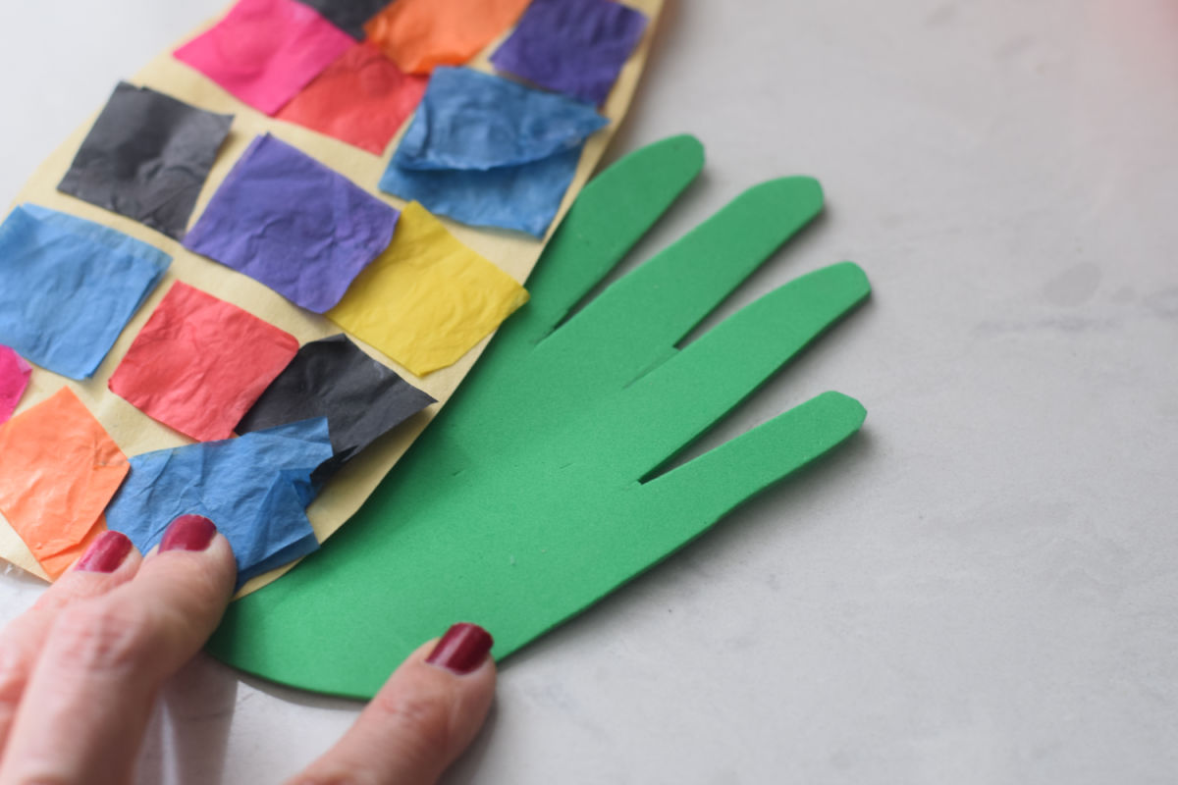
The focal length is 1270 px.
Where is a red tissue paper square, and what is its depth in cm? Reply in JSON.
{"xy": [201, 363], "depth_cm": 24.9}
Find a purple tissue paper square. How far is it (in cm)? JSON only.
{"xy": [293, 224], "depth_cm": 26.1}
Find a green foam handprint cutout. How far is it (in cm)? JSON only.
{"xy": [569, 438], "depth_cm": 25.1}
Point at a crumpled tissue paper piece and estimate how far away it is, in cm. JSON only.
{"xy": [231, 494], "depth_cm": 23.8}
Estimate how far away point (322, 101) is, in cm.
27.4
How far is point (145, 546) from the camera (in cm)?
23.6
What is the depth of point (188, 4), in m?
0.298
